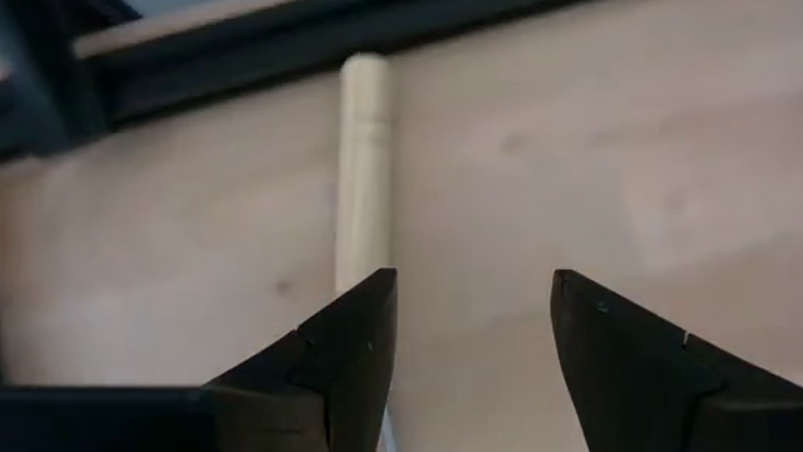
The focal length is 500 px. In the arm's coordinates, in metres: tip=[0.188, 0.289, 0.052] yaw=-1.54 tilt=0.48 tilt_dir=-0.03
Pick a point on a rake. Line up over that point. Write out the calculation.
Rake: at (364, 166)
Spot straight below the gripper: (453, 283)
Gap right in the image ~ -0.029 m
Gap up in the image ~ 0.038 m
Image right, in the arm's axes = (cos(yaw), sin(yaw)) = (cos(-1.54), sin(-1.54)) = (0.031, -1.000)
Image up, in the arm's axes = (-sin(yaw), cos(yaw)) = (1.000, 0.031)
Move = gap right * image right + gap up * image up = -0.029 * (0.031, -1.000) + 0.038 * (1.000, 0.031) = (0.037, 0.030) m
Goal = tip + move = (0.188, 0.289) + (0.037, 0.030) = (0.225, 0.319) m
Distance to move = sqrt(0.037**2 + 0.030**2) = 0.048 m
Lined up to begin with (within 0.02 m)? 0.048 >= 0.02, so no
